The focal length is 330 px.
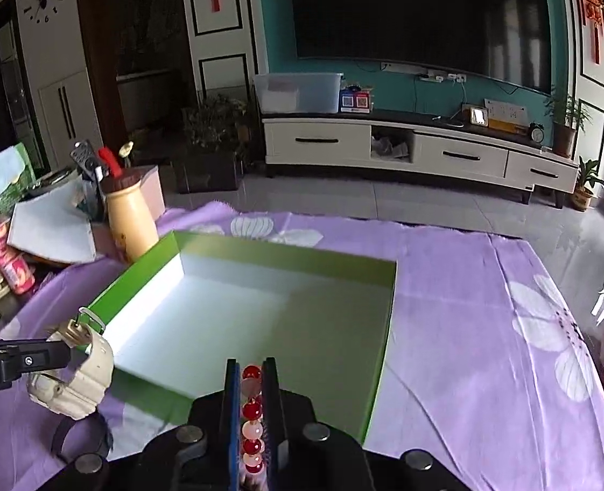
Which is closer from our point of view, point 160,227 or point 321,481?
point 321,481

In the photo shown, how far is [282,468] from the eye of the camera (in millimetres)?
64

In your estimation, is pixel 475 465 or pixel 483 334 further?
pixel 483 334

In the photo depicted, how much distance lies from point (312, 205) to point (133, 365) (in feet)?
4.658

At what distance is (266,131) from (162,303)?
1600mm

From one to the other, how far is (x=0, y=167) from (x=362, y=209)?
4.834 feet

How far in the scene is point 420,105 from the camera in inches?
73.90

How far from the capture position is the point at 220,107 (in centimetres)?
185.3

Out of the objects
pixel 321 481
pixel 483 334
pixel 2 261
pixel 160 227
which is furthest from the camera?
pixel 160 227

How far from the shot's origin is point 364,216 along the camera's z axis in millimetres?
1566

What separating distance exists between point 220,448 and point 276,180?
1.948 metres

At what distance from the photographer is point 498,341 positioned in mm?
326

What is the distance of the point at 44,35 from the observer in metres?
1.740

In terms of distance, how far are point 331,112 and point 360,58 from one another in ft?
1.406

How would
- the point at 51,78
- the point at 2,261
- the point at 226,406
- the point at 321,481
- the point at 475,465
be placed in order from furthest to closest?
the point at 51,78, the point at 2,261, the point at 475,465, the point at 226,406, the point at 321,481

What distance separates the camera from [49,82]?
78.12 inches

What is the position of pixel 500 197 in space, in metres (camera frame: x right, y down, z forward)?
(1.255, -0.328, 1.799)

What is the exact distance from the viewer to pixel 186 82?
332.9 centimetres

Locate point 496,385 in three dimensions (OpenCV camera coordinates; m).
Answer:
(0.205, 0.133, 0.276)

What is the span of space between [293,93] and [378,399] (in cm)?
174.3

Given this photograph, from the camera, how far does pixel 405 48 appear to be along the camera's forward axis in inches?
65.37

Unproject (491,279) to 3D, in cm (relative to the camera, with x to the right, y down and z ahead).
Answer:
(27.8, 4.0, 42.3)

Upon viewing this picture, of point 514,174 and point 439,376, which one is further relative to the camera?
point 514,174
